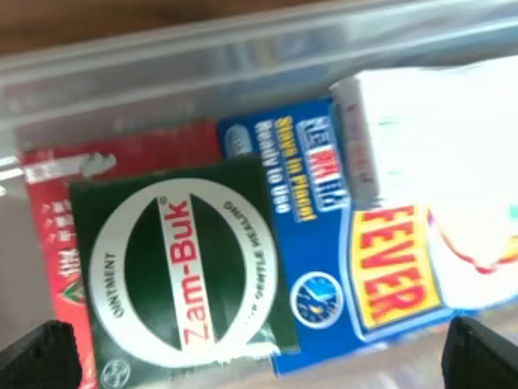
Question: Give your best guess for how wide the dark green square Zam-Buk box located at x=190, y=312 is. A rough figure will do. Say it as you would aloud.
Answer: six centimetres

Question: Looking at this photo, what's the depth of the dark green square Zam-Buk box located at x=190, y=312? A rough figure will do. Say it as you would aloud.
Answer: fifteen centimetres

